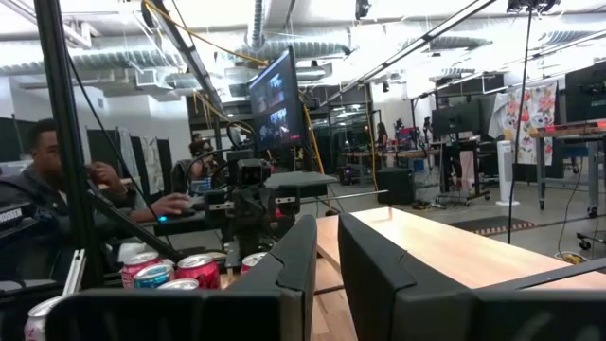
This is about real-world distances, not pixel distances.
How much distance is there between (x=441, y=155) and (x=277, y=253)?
15.180 feet

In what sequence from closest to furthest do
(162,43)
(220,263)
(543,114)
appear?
(220,263) < (162,43) < (543,114)

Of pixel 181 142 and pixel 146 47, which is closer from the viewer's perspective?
pixel 146 47

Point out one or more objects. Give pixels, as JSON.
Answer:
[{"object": "person", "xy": [39, 189]}]

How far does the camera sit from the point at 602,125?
229.9 centimetres

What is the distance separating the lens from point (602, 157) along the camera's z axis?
289.5cm

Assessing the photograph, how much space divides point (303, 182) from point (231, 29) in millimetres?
3803

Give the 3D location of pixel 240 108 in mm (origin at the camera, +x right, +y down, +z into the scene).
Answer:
(-1012, -1077, 5214)

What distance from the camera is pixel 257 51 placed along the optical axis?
14.314 feet

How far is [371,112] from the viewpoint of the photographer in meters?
5.559

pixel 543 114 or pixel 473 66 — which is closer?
pixel 543 114

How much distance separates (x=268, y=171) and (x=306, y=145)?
589 millimetres

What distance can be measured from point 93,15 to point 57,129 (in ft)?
13.251

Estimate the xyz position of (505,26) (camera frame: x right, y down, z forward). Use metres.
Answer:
(3.255, -2.305, 4.839)

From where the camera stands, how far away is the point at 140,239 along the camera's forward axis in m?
0.693

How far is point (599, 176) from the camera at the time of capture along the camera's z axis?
10.267 feet

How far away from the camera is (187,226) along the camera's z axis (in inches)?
44.05

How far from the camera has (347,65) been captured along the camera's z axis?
5.215 metres
